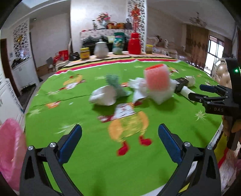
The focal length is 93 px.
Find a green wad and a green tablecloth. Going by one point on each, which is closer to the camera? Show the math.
Green wad: at (115, 84), depth ≈ 25.4 cm
Green tablecloth: at (90, 150), depth ≈ 15.5 cm
Comparison: 15.5 < 25.4
Answer: green tablecloth
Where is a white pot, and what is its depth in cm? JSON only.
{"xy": [100, 49], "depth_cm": 69.2}
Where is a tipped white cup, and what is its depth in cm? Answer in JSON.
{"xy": [103, 96], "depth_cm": 22.4}
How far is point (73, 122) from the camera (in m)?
0.21
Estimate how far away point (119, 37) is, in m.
0.76
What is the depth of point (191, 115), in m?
0.22
